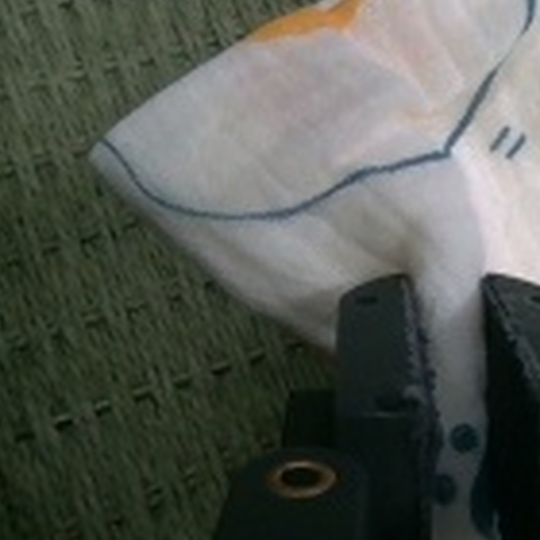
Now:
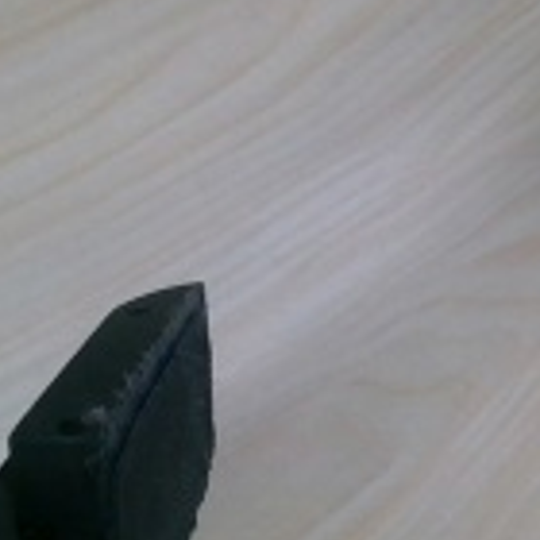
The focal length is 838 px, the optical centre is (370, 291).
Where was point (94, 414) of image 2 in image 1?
on the gripper
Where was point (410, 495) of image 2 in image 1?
out of view
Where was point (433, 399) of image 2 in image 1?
out of view
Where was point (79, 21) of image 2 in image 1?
out of view
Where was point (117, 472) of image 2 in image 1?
on the gripper
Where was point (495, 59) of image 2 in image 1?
out of view
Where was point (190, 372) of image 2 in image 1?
on the gripper
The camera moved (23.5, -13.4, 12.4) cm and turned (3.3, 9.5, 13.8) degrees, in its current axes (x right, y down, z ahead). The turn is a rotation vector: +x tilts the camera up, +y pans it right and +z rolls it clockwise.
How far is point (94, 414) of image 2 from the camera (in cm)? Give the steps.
Same point in image 1: it moves with the camera, so can't triangulate
Estimated depth ≈ 7.2 cm
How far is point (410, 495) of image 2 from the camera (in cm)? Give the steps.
Same point in image 1: out of view, so can't triangulate
Estimated depth ≈ 21.9 cm
